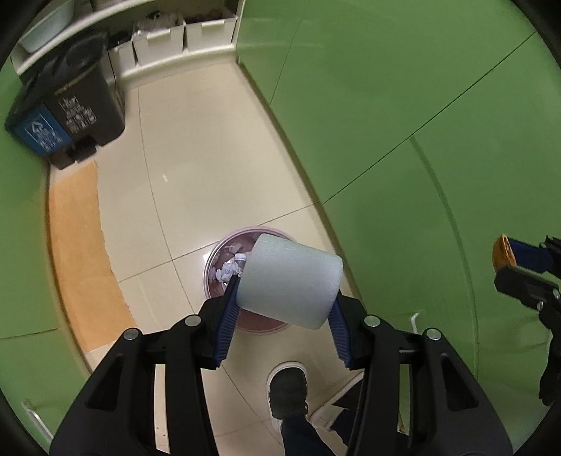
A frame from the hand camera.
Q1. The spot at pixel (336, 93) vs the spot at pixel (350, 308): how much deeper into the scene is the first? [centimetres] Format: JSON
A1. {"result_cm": 30.1}

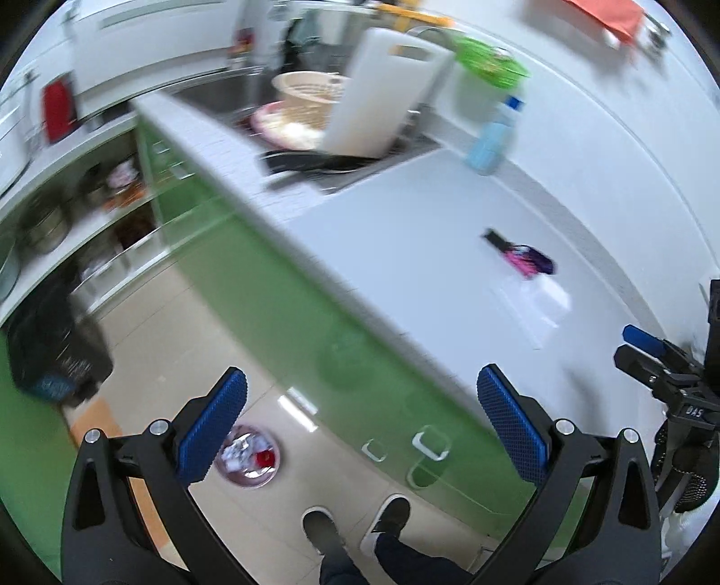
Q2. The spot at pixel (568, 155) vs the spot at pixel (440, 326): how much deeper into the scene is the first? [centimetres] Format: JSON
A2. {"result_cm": 15.2}

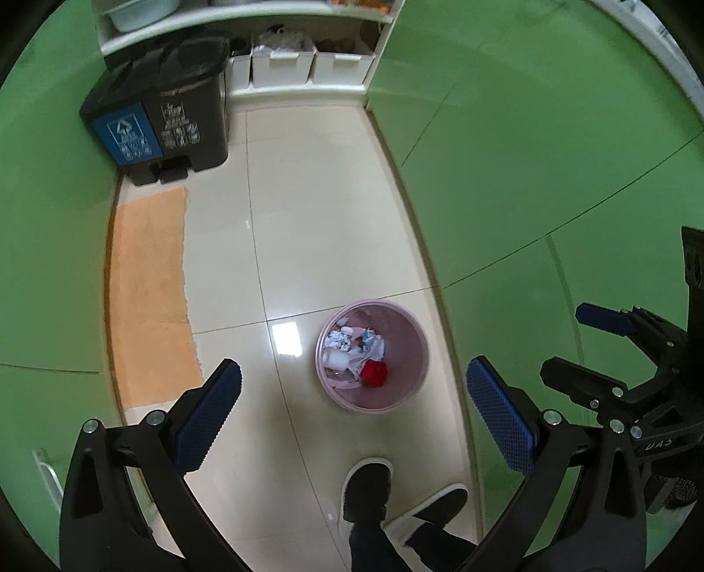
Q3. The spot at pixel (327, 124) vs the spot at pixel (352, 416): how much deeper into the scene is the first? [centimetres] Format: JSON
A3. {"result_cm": 23.3}

